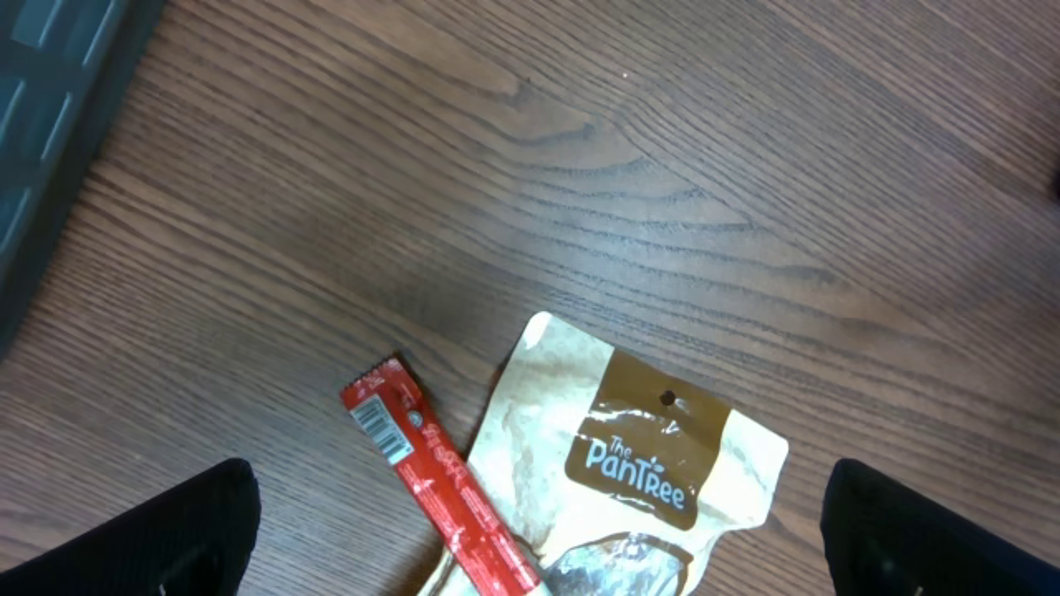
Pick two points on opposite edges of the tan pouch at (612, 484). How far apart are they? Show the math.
Physical size: about 12.8 cm
Edge pixels: (484, 421), (719, 537)
Apparent size = sqrt((719 - 484)^2 + (537 - 421)^2) = 262 px
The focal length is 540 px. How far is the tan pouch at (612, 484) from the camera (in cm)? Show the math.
Distance = focal length * physical size / apparent size = 540 * 12.8 / 262 = 26.4 cm
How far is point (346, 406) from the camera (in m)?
0.26
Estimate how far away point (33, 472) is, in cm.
24.7
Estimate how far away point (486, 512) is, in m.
0.25
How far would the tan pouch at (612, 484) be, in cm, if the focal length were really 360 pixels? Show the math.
Distance = focal length * physical size / apparent size = 360 * 12.8 / 262 = 17.6 cm
